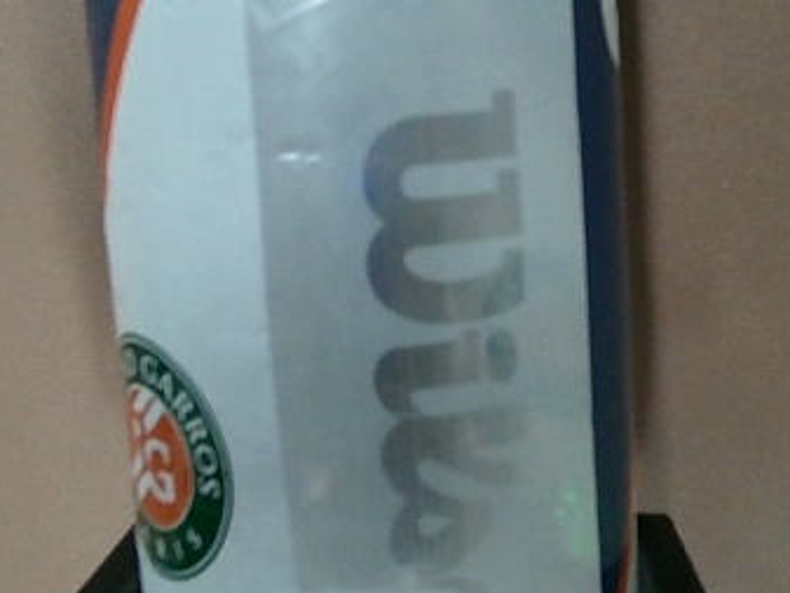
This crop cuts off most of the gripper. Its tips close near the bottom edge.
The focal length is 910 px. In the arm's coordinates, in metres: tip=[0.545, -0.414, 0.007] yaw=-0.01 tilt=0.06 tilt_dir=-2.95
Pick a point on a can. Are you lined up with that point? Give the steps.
Can: pixel (369, 251)
Spot straight below the gripper: (419, 540)
Offset right in the picture ~ 0.004 m
Offset up in the picture ~ 0.067 m
Picture right, in the arm's axes = (cos(yaw), sin(yaw)) = (cos(-0.01), sin(-0.01)) = (1.000, -0.010)
Picture up, in the arm's axes = (-sin(yaw), cos(yaw)) = (0.010, 1.000)
Move = offset right * picture right + offset up * picture up = 0.004 * (1.000, -0.010) + 0.067 * (0.010, 1.000) = (0.005, 0.067) m
New position = tip + move = (0.545, -0.414) + (0.005, 0.067) = (0.550, -0.347) m
Distance to move = sqrt(0.005**2 + 0.067**2) = 0.067 m
Lined up (within 0.02 m)? 0.067 >= 0.02, so no
